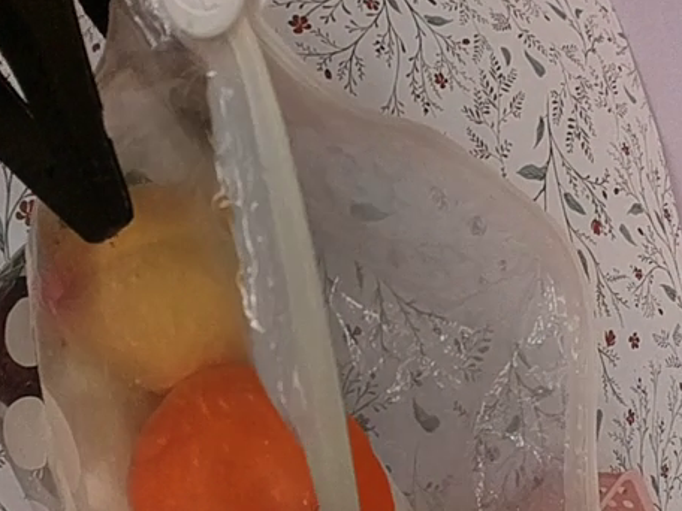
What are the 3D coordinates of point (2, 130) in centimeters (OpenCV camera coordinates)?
(-6.3, -2.4, 7.9)

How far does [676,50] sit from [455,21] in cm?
31.4

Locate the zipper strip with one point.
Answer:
[281,324]

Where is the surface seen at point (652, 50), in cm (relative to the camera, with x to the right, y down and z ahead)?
(39.6, -26.8, 53.2)

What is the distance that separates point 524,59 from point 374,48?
17.4cm

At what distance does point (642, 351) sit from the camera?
1.417 ft

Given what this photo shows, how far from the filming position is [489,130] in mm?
414

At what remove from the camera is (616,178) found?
47.5 cm

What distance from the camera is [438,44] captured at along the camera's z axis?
417mm

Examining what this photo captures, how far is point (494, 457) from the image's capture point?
1.053ft

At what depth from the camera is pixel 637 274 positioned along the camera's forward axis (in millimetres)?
454

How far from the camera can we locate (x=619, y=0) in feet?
1.858

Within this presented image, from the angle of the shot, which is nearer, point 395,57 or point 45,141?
point 45,141

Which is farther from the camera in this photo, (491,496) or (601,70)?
(601,70)

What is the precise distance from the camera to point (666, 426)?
0.427m

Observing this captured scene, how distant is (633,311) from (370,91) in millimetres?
323

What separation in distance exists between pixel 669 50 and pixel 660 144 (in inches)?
4.83

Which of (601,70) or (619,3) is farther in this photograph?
(619,3)
